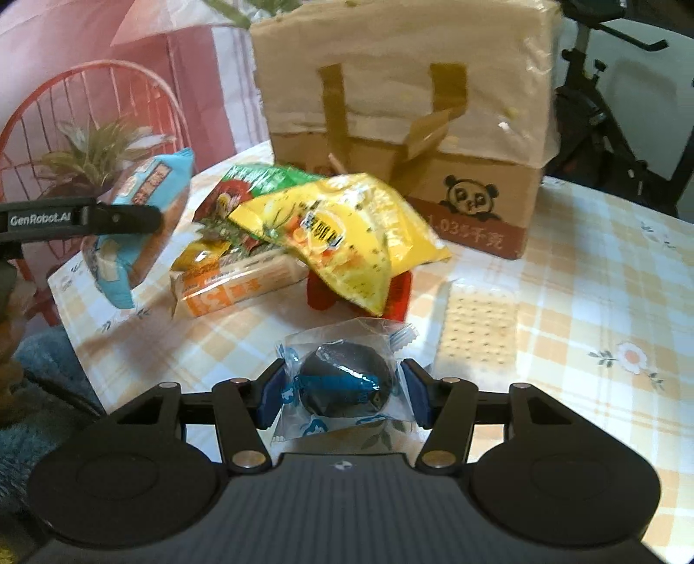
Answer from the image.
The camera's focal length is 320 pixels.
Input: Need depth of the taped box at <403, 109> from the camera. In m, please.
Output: About 0.229 m from the camera.
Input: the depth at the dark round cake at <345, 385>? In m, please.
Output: Estimated at 0.117 m.
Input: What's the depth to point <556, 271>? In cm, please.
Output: 23.6 cm, roughly.
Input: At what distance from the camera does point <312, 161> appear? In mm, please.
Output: About 330 mm from the camera.
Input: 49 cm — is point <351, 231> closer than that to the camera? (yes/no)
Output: Yes
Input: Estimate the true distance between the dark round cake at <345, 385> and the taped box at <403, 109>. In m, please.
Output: It comes to 0.217 m.
